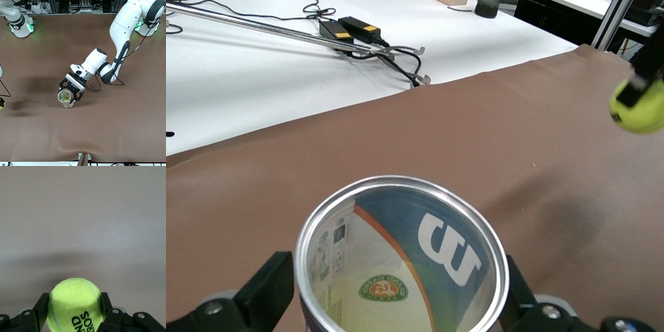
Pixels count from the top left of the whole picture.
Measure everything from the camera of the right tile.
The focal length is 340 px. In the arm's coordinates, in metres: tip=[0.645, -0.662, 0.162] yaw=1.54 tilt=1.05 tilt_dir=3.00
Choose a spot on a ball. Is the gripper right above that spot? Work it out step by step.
Ball: pixel (643, 104)
Going straight down, the gripper lands at: (387, 300)
Gap right in the picture ≈ 0.254 m
Gap up in the picture ≈ 0.218 m
Picture right, in the arm's axes = (cos(yaw), sin(yaw)) = (cos(1.54), sin(1.54)) = (0.031, 1.000)
Picture up, in the arm's axes = (-sin(yaw), cos(yaw)) = (-1.000, 0.031)
Move = gap right × picture right + gap up × picture up = 0.254 × (0.031, 1.000) + 0.218 × (-1.000, 0.031) = (-0.210, 0.261) m
Goal = tip + move = (0.645, -0.662) + (-0.210, 0.261) = (0.435, -0.401) m
Length of the move = √((-0.210)² + 0.261²) = 0.335 m
Lined up (within 0.02 m)? 0.335 ≥ 0.02, so no
